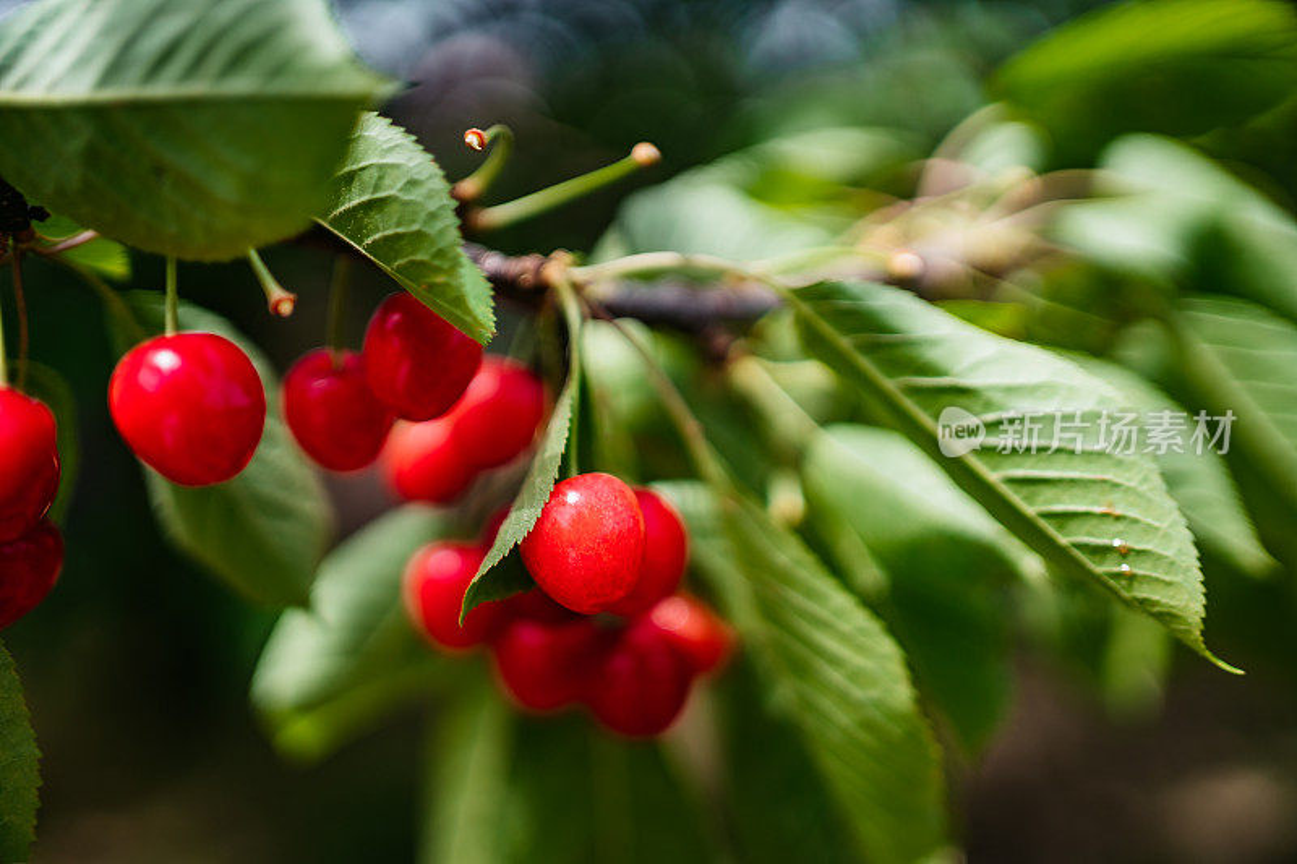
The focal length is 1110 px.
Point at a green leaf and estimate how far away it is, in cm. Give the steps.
Position in the image: (1015, 487)
Edges: (814, 286), (1223, 665)
Span in the image = sqrt((1223 - 814)^2 + (665 - 286)^2) = 558 px
Physical span ≈ 7.9 cm
Distance from the camera = focal length * physical span / span in the image = 1110 * 7.9 / 558 = 15.7 cm
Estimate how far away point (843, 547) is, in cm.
21.4
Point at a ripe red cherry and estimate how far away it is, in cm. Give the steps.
Position in the image: (188, 407)
Edges: (127, 354), (250, 459)
Span in the image = sqrt((250 - 127)^2 + (459 - 354)^2) = 162 px
Physical span ≈ 2.1 cm
Distance from the camera = focal length * physical span / span in the image = 1110 * 2.1 / 162 = 14.4 cm
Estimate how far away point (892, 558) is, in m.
0.202
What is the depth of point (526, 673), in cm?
19.3
